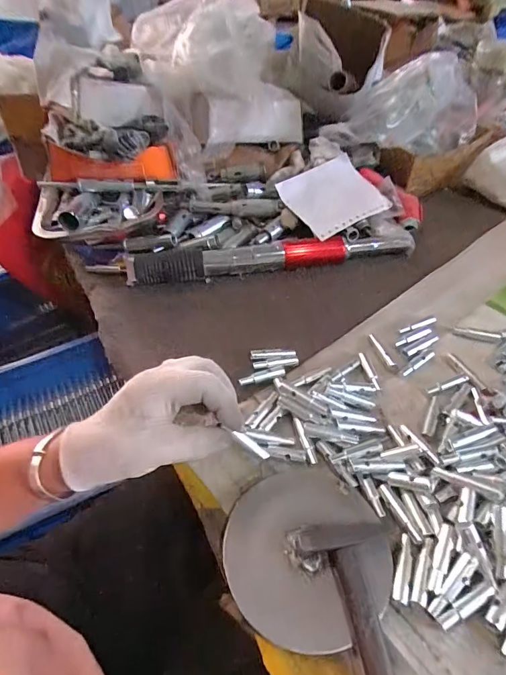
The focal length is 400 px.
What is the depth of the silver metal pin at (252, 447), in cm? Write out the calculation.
Opposite edges: (232, 431), (268, 459)
Actual span ≈ 3.7 cm
Apparent span = sqrt((268 - 232)^2 + (459 - 431)^2) = 46 px
Distance from the camera = focal length * actual span / apparent span = 400 * 3.7 / 46 = 32.2 cm
